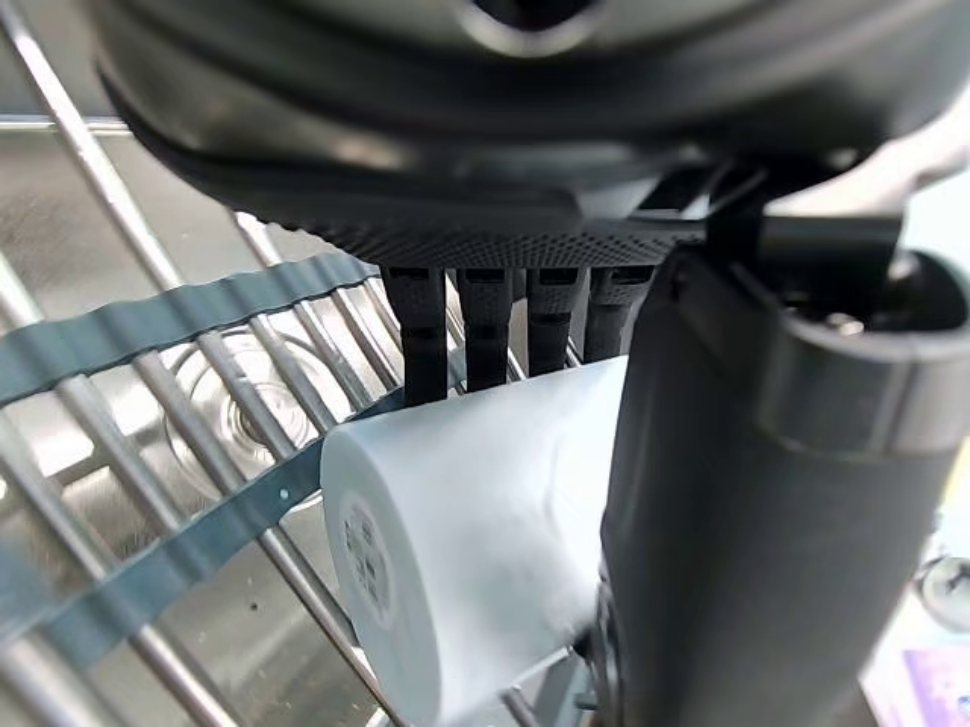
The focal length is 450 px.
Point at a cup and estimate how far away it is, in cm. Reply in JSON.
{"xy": [485, 530], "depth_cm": 7.5}
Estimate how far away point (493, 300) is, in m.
0.131
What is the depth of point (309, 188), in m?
0.053
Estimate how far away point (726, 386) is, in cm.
4.5
